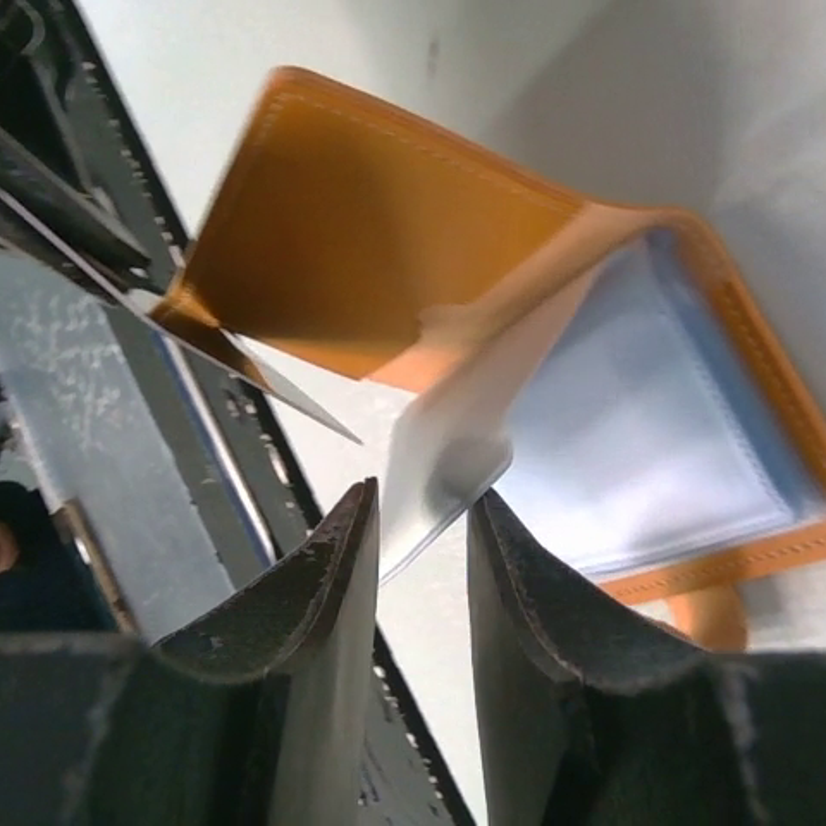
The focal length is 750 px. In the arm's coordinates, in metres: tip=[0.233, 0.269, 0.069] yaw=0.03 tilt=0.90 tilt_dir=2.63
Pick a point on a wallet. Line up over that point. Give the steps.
Wallet: at (382, 241)
Spot straight below the gripper: (561, 425)
Offset right in the picture ~ -0.020 m
Offset up in the picture ~ 0.046 m
Picture right, in the arm's axes = (cos(yaw), sin(yaw)) = (cos(0.03), sin(0.03)) = (1.000, 0.030)
Picture up, in the arm's axes = (-sin(yaw), cos(yaw)) = (-0.030, 1.000)
Move = offset right * picture right + offset up * picture up = -0.020 * (1.000, 0.030) + 0.046 * (-0.030, 1.000) = (-0.021, 0.045) m
New position = tip + move = (0.233, 0.269) + (-0.021, 0.045) = (0.212, 0.314) m
Distance to move = sqrt((-0.021)**2 + 0.045**2) = 0.050 m
Lined up before the move (within 0.02 m)? 0.050 >= 0.02, so no
